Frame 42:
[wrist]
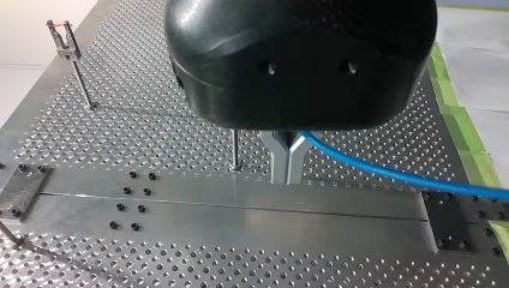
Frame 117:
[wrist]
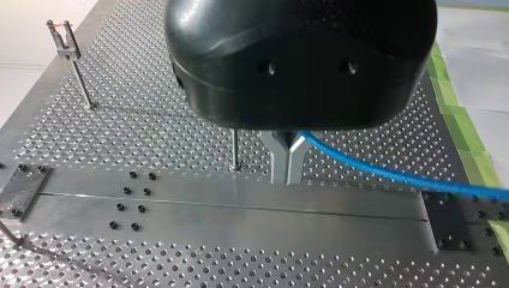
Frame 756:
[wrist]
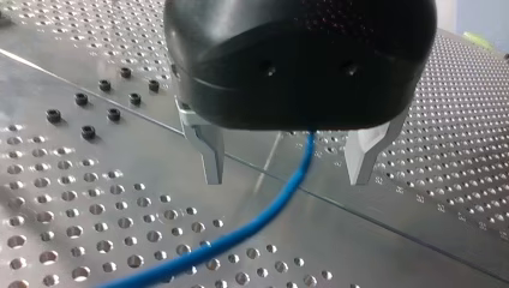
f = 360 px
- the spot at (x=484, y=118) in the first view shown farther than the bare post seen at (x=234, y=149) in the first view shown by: 13 cm
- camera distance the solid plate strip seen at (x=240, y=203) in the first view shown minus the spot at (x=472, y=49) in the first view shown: -31 cm
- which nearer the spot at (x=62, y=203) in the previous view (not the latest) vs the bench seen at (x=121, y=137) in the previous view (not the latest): the spot at (x=62, y=203) in the previous view (not the latest)
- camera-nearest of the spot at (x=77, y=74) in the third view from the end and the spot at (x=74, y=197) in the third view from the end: the spot at (x=74, y=197) in the third view from the end
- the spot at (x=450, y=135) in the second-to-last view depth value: 65 cm
